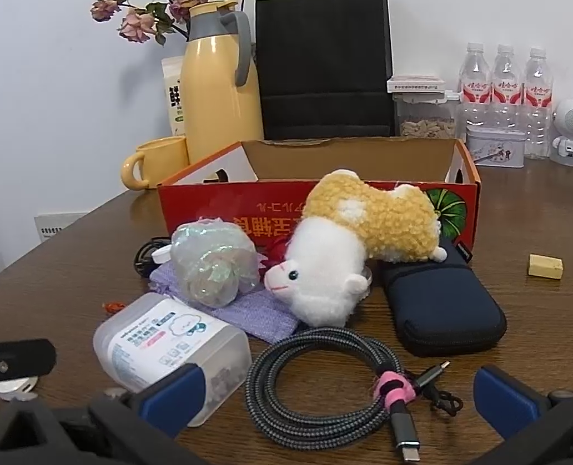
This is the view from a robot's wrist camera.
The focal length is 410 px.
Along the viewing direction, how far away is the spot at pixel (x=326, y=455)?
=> Around 18.8 centimeters
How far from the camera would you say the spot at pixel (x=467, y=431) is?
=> Around 18.4 centimeters
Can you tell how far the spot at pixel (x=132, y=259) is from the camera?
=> Around 44.8 centimeters
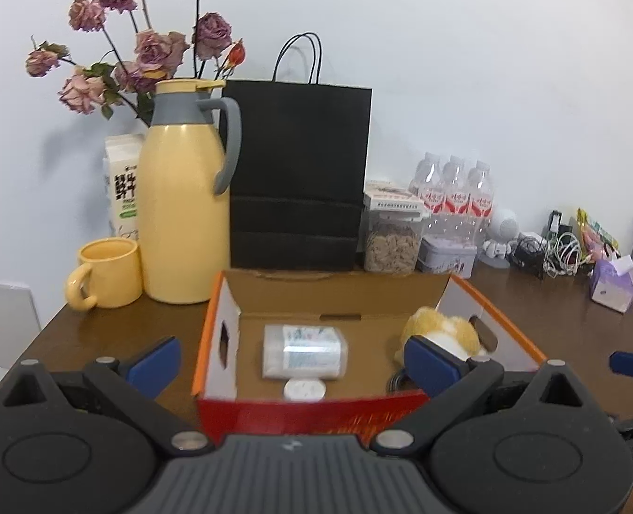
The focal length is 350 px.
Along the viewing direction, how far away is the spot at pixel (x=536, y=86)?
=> Around 65.6 centimeters
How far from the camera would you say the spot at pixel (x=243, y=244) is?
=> Around 61.1 centimeters
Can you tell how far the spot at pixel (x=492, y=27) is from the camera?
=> Around 59.8 centimeters
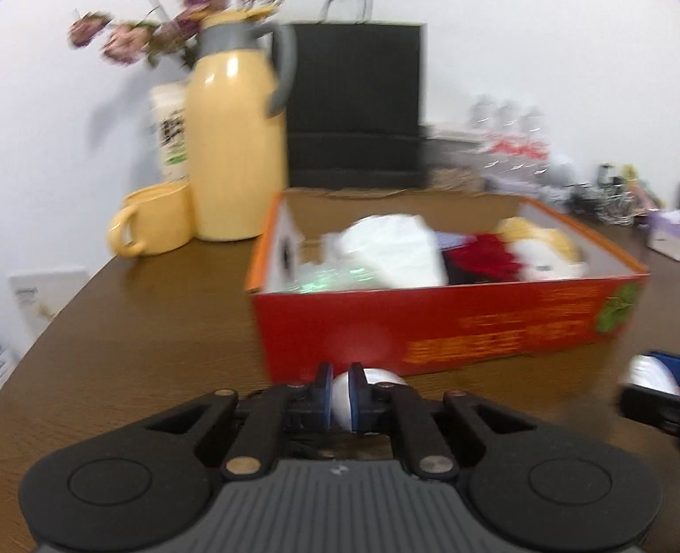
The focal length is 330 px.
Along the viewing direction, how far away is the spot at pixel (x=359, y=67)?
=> Around 45.6 centimeters
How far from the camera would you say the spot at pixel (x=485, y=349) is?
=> Around 20.4 centimeters
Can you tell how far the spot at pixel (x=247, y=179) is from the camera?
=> Around 38.9 centimeters
